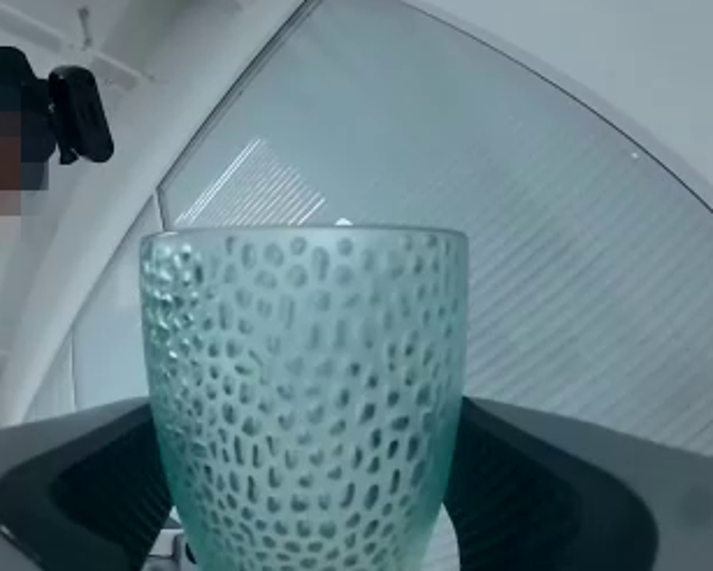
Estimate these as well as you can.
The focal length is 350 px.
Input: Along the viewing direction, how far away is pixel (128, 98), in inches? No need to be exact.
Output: 64 inches from the camera.
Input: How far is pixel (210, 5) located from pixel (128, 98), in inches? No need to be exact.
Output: Roughly 31 inches.
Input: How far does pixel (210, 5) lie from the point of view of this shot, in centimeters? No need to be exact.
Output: 128 centimeters, roughly.
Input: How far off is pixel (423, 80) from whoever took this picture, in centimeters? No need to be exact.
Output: It's 66 centimeters away.
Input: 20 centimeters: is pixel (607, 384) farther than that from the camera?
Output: Yes
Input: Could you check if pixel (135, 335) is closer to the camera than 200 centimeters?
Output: Yes
